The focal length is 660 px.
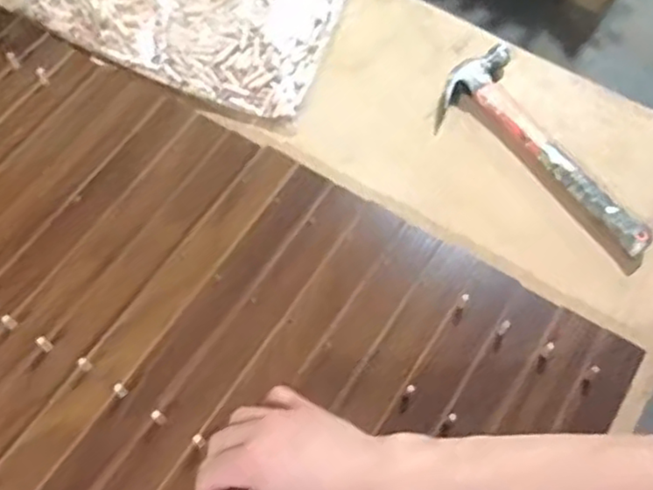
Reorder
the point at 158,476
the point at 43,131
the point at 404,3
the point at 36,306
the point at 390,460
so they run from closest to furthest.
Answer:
the point at 390,460 → the point at 158,476 → the point at 36,306 → the point at 43,131 → the point at 404,3

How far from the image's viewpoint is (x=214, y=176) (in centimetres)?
62.9

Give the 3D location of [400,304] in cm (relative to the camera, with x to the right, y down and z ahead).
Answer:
(6.4, 5.3, 57.2)

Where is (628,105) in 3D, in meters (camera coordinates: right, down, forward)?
(0.309, -0.141, 0.693)

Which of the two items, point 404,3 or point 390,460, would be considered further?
point 404,3

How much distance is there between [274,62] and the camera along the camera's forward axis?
0.698 meters

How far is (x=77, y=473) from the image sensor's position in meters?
0.500

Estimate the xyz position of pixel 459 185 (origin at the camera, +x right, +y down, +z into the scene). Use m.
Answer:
(0.131, -0.058, 0.661)

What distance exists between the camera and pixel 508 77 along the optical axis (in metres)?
0.725

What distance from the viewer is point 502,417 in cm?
54.1

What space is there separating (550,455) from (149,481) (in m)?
0.313

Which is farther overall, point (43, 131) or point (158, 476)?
point (43, 131)

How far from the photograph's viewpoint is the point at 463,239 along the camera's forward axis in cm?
63.4

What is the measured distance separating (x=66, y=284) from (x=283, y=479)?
29.2cm

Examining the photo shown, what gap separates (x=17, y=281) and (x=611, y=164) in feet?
1.886

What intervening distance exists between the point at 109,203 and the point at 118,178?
0.025 m

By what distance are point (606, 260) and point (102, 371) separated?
0.469 metres

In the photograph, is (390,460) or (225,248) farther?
(225,248)

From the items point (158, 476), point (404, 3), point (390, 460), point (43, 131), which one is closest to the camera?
point (390, 460)

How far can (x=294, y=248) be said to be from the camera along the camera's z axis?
23.70 inches

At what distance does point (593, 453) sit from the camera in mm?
369

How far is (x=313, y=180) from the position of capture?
2.075ft

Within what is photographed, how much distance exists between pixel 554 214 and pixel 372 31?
0.941 ft
